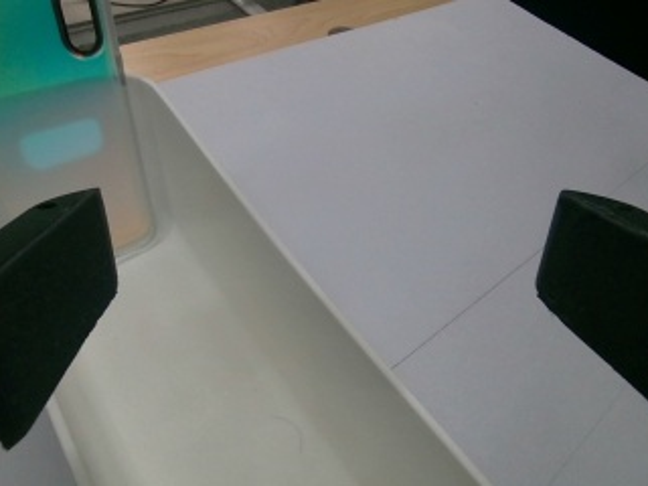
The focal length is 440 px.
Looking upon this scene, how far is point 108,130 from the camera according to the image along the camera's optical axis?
22.7 cm

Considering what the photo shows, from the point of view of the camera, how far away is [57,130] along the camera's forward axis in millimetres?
209

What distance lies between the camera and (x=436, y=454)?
14.4cm

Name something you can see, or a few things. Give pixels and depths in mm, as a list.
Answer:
- iridescent teal phone case (41, 92): 196 mm
- long white bin (294, 304): 182 mm

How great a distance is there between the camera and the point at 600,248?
7.9 centimetres

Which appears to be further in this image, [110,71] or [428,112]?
[428,112]

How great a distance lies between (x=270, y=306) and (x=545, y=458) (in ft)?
0.557

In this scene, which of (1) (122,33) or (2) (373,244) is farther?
(1) (122,33)

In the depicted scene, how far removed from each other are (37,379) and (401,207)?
0.291m

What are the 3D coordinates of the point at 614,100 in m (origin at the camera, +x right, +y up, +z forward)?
(0.312, 0.154, 0.490)

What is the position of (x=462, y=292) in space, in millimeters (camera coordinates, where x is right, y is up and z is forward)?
(91, -33, 295)

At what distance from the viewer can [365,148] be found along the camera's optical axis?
366 millimetres

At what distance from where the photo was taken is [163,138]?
0.229 meters

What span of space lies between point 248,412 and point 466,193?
0.238 m

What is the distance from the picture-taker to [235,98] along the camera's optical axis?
0.375 meters

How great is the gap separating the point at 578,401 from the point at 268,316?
0.191 metres

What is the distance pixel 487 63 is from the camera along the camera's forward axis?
490 mm

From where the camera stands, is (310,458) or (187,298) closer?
(310,458)
